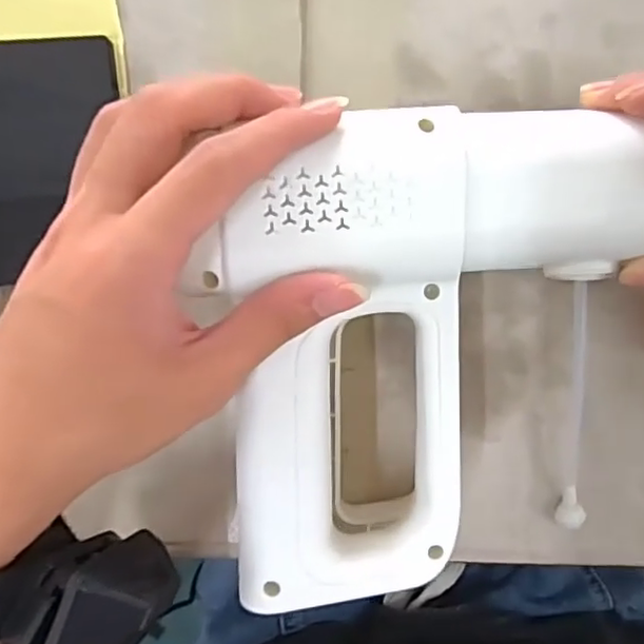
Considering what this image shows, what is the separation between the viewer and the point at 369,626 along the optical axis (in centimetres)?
39.2

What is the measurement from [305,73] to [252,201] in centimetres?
9.9

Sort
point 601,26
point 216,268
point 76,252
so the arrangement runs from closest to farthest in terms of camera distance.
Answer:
point 76,252 < point 216,268 < point 601,26

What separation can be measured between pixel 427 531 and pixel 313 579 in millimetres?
46

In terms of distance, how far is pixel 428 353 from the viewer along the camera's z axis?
0.242 m

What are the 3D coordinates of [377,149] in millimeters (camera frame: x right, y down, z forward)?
(22, -60, 223)

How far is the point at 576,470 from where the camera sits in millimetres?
284

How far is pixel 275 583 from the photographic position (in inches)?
9.63

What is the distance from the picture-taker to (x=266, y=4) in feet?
0.961

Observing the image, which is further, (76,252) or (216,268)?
(216,268)

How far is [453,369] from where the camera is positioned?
9.46 inches

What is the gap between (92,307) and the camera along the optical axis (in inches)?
7.91

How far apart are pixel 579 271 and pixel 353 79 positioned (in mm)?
132

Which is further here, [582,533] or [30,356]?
[582,533]

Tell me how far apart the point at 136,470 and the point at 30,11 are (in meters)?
0.204

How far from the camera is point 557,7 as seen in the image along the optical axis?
27.5cm

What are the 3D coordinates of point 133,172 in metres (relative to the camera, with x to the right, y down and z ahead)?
(-0.055, -0.046, 0.215)

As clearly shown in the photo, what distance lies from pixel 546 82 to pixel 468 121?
7.8 cm

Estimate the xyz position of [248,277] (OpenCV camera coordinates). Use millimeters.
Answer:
(-22, -15, 233)

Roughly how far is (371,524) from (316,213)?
147 millimetres

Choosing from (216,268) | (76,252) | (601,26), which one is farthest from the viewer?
(601,26)

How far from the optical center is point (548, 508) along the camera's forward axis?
0.973 ft

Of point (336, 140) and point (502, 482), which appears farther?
point (502, 482)
